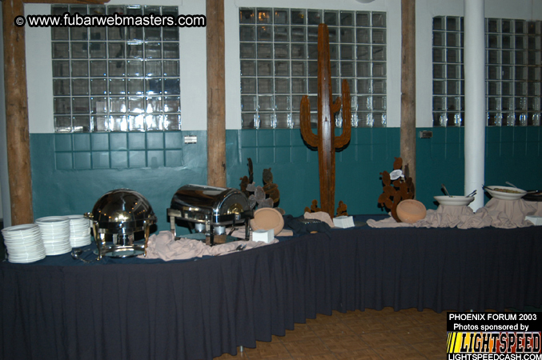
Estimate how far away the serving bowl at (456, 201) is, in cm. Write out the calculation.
Edge pixels: (433, 198), (474, 198)
True size ≈ 38.9 cm
Apparent size = 474 − 433 = 41 px
Focal length ≈ 540 px
Distance = focal length × true size / apparent size = 540 × 38.9 / 41 = 512.3 cm
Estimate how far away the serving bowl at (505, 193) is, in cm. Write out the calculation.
Edge pixels: (484, 189), (526, 193)
True size ≈ 38.9 cm
Apparent size = √((526 − 484)² + (193 − 189)²) = 42 px
Distance = focal length × true size / apparent size = 540 × 38.9 / 42 = 500.1 cm
